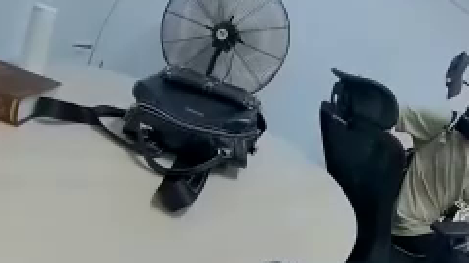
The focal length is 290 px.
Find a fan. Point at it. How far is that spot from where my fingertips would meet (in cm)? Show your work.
Where the fingertips would meet: at (296, 261), depth ≈ 11.0 cm
Fan: at (224, 24), depth ≈ 163.5 cm
Forward = object depth - fingertip depth = 163.5 - 11.0 = 152.5 cm
Right of the fingertips ≈ -30.6 cm
Down from the fingertips ≈ -64.8 cm
Straight-line distance = √(forward² + right² + down²) = √(152.5² + (-30.6)² + (-64.8)²) = 168.5 cm
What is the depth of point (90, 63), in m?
1.703
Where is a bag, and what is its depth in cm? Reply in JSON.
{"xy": [193, 117], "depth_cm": 49.7}
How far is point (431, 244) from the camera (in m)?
1.162
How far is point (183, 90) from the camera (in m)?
0.600
